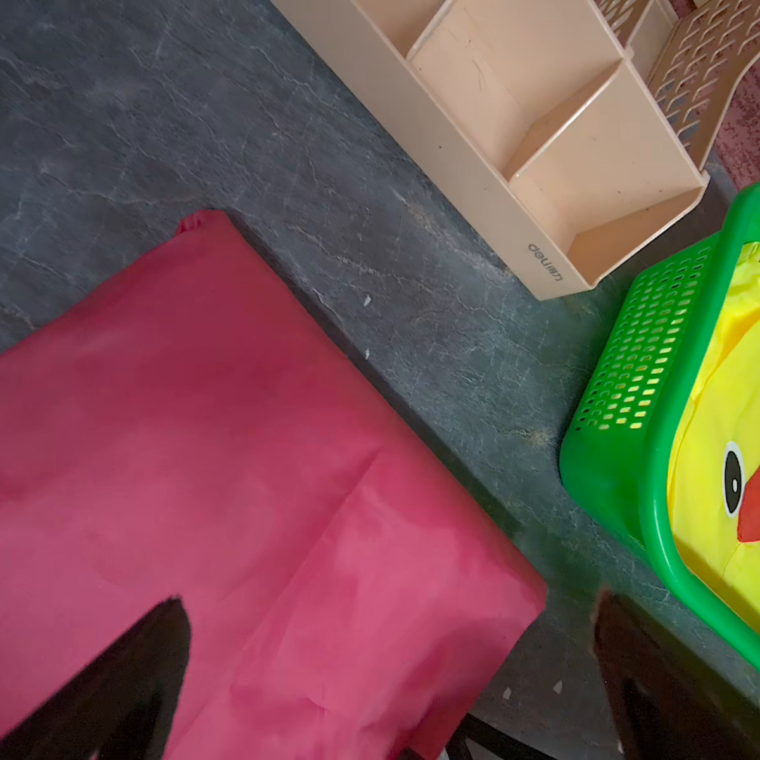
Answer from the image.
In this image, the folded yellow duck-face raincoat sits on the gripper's right.
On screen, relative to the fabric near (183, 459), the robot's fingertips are lower.
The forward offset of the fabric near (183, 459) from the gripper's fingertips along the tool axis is 7 centimetres.
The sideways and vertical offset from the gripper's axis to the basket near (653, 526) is 13 centimetres right and 7 centimetres down.
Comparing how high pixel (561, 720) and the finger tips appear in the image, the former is lower.
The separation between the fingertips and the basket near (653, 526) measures 17 centimetres.
